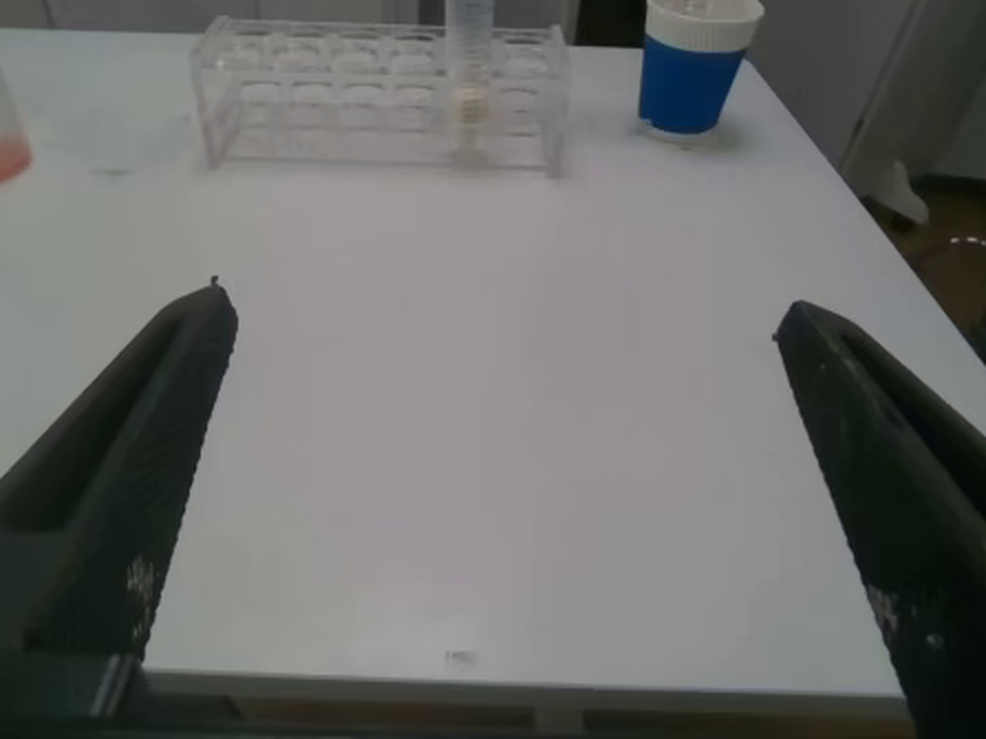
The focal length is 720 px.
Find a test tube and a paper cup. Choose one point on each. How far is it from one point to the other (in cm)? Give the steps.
Test tube: at (475, 100), depth ≈ 45.4 cm
Paper cup: at (695, 45), depth ≈ 47.4 cm
Gap in the image plane ≈ 15.4 cm
Depth gap = 47.4 - 45.4 = 2.0 cm
Total distance = √(gap in the image plane² + depth gap²) = √(15.4² + 2.0²) = 15.5 cm
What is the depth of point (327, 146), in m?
0.48
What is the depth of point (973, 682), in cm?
7.3
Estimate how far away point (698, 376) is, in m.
0.34
